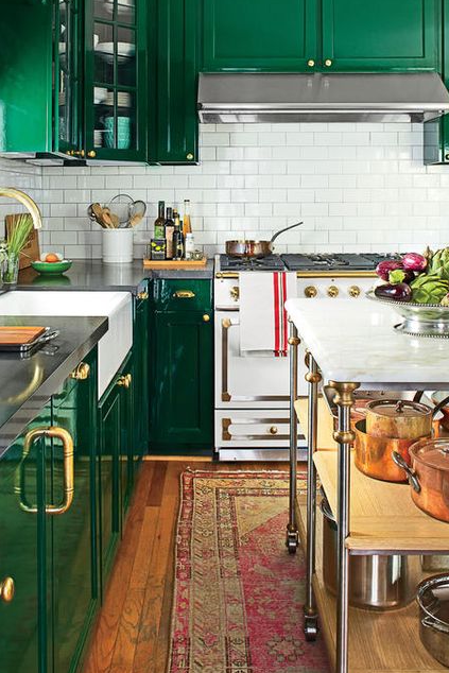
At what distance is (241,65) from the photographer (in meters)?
4.59

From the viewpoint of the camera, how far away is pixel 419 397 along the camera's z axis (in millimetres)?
2575

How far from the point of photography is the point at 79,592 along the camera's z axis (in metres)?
2.25

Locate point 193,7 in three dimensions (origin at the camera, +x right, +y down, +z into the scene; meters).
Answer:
(-0.16, -1.74, 4.57)

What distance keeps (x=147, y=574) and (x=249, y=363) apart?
5.02ft

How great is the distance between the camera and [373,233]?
16.5 ft

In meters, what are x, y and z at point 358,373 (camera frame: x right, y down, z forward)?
(0.28, 0.08, 1.83)

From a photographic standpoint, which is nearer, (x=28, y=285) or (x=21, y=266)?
(x=28, y=285)

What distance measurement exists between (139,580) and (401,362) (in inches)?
61.4

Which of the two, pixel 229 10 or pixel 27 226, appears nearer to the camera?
pixel 27 226

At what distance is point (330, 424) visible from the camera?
2.79 m

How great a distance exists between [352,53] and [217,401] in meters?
1.98

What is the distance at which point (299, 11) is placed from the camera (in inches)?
180

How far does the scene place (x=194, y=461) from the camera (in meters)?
4.51

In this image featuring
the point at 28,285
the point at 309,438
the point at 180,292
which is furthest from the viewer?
the point at 180,292

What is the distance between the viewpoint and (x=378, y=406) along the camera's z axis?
228 cm

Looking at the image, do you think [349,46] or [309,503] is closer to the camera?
[309,503]

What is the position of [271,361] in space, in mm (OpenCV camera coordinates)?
(236, 126, 4410)

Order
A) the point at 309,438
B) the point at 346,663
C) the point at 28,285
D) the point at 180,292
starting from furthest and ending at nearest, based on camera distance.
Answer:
the point at 180,292
the point at 28,285
the point at 309,438
the point at 346,663

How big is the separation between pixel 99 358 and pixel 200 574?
101 centimetres

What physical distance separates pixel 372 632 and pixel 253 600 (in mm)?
720

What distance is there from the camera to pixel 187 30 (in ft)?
15.0

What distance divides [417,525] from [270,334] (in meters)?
2.42
